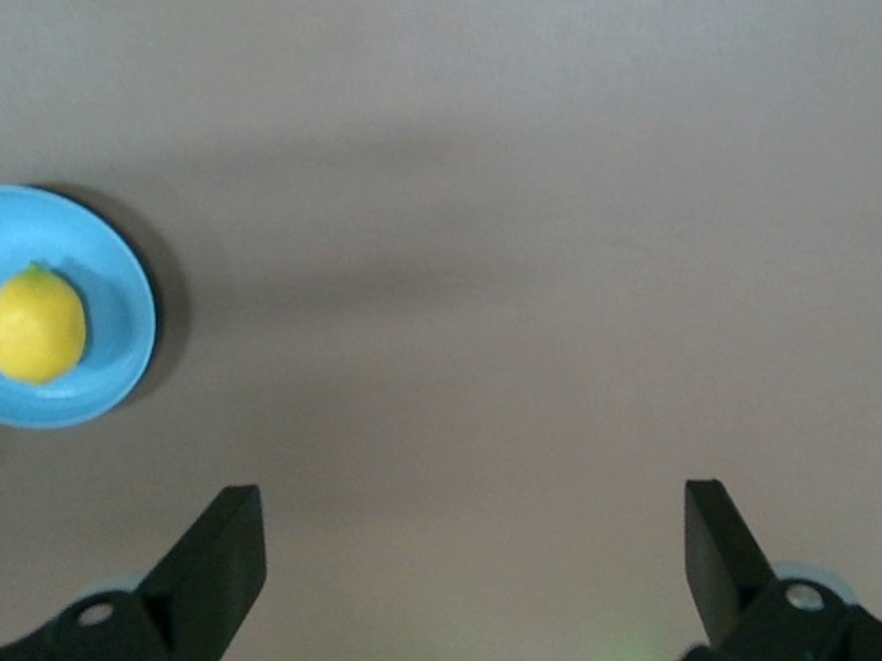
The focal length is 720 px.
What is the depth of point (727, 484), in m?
0.64
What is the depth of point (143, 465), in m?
0.62
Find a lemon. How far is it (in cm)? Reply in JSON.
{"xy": [34, 324], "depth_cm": 51.8}
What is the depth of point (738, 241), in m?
0.59
